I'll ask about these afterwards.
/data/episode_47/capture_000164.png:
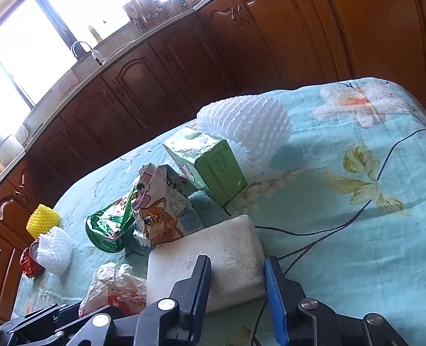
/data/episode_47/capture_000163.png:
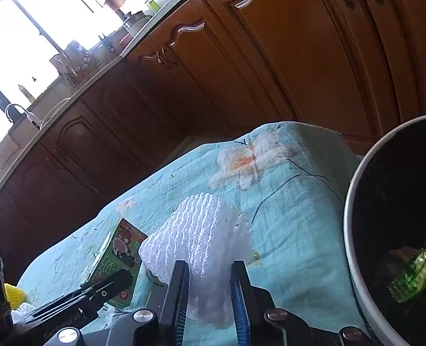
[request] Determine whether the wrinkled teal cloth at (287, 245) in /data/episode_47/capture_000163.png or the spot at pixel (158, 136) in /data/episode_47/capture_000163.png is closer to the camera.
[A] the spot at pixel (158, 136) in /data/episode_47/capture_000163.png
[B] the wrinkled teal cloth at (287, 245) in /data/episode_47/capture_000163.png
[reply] B
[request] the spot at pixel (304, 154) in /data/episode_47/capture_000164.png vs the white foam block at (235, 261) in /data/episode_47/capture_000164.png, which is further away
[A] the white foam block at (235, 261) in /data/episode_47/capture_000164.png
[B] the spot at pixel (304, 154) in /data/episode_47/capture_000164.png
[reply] B
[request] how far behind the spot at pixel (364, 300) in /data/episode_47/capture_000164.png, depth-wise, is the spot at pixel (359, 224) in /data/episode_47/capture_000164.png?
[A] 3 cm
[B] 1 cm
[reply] A
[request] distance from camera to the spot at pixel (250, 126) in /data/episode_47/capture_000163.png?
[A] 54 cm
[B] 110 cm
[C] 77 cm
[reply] B
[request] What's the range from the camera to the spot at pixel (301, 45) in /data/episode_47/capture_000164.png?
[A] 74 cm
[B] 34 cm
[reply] A
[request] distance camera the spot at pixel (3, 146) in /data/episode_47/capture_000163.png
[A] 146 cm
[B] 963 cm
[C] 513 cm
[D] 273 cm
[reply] A
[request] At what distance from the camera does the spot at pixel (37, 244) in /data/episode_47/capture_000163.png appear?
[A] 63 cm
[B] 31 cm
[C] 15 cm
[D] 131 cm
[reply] D
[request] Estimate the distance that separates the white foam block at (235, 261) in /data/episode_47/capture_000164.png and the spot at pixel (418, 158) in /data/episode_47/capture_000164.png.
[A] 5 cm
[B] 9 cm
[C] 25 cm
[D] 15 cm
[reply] D
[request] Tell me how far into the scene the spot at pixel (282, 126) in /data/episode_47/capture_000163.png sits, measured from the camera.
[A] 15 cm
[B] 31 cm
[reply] B
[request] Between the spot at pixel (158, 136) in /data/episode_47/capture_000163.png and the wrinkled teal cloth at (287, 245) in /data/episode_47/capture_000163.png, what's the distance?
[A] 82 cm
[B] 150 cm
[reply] B
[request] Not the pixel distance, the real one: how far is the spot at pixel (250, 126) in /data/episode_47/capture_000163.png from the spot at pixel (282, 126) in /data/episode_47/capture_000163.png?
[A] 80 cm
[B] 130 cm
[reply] A
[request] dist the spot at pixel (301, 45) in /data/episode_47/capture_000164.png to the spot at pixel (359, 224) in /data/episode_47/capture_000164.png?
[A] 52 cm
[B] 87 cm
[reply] B
